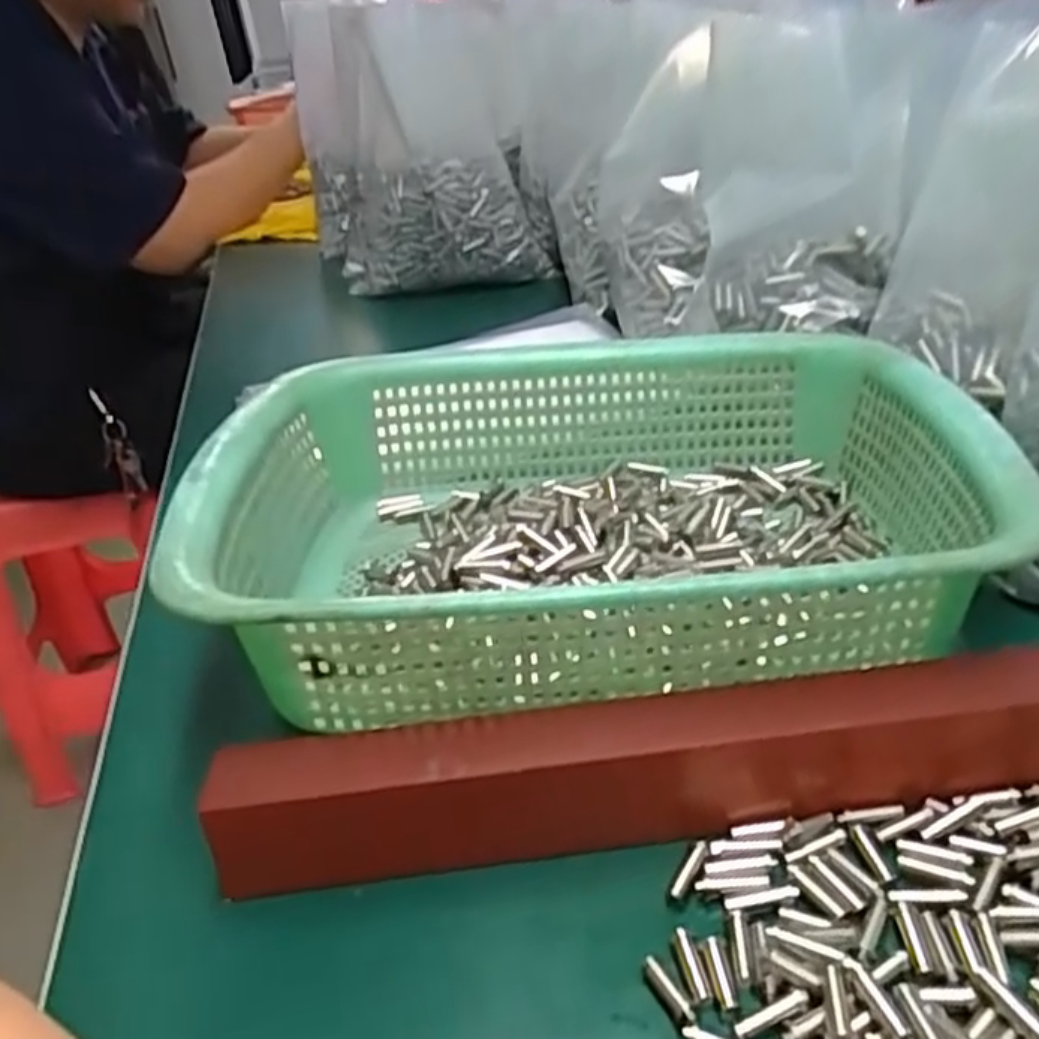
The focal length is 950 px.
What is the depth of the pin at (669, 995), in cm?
24.5
